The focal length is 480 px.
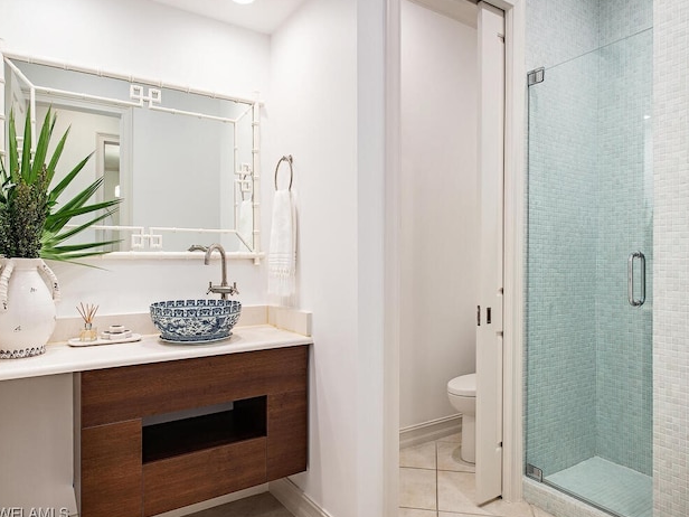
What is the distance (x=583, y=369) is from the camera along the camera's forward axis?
2408 mm

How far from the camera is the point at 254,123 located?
2367 mm

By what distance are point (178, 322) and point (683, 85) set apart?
6.85 ft

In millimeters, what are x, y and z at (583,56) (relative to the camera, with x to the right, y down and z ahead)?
(1145, -968, 2304)

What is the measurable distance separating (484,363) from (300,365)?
84cm

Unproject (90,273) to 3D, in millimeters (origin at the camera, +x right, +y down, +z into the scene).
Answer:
(-1061, 63, 1982)

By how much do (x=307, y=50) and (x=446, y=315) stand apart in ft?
5.87

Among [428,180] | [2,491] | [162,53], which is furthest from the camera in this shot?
[428,180]

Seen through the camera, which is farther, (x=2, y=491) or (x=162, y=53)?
(x=162, y=53)

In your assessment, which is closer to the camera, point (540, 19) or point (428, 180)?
point (540, 19)

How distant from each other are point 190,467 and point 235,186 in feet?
4.14

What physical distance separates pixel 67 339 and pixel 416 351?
6.08ft

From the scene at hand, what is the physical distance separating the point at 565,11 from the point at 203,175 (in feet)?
6.56

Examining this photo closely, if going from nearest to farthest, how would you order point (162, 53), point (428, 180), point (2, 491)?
1. point (2, 491)
2. point (162, 53)
3. point (428, 180)

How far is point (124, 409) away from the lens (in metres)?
1.63

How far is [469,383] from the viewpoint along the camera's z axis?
2680mm

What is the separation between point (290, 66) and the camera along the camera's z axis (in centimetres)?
223

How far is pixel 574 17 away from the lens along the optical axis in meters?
2.50

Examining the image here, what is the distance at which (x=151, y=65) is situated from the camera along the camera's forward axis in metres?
2.13

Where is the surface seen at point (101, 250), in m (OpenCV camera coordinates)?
(-1.03, -0.04, 2.01)

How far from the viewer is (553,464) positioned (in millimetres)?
2286

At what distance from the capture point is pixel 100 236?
2.00 metres
